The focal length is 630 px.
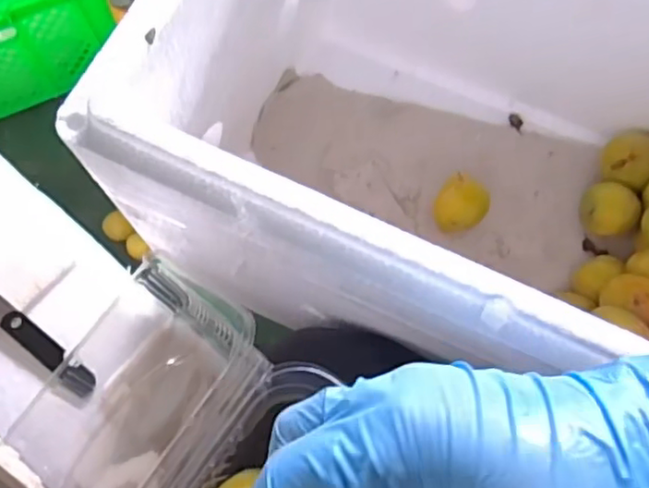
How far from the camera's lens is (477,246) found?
20.77 inches

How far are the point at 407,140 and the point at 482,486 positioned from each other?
43.3cm

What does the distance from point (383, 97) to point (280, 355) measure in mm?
288

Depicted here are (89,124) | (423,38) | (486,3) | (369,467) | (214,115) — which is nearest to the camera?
(369,467)

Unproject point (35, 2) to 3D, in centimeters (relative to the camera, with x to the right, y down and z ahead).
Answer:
(-35.3, -29.5, 74.7)

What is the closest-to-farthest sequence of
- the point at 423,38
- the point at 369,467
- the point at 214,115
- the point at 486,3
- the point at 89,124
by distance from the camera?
the point at 369,467, the point at 89,124, the point at 214,115, the point at 486,3, the point at 423,38

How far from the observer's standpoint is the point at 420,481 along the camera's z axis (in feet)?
0.576

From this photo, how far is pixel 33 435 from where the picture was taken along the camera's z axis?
0.487 meters

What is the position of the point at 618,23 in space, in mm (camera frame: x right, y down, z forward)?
(213, -160, 452)

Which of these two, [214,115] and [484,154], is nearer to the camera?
[214,115]

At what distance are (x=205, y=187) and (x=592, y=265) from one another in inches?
13.62

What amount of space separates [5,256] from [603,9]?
51.1 cm

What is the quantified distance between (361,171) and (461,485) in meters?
0.380

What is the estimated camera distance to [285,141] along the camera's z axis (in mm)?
554

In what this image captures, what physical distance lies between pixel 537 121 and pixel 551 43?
9.1 cm

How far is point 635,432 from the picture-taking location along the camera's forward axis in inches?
7.05

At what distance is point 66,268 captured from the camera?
52.3 cm

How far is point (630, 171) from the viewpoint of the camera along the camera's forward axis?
1.717 ft

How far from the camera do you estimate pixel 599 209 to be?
511mm

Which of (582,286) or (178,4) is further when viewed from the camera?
(582,286)

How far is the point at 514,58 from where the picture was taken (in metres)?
0.533

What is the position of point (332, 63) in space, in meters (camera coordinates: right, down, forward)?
(0.008, -0.174, 0.599)

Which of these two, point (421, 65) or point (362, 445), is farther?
point (421, 65)
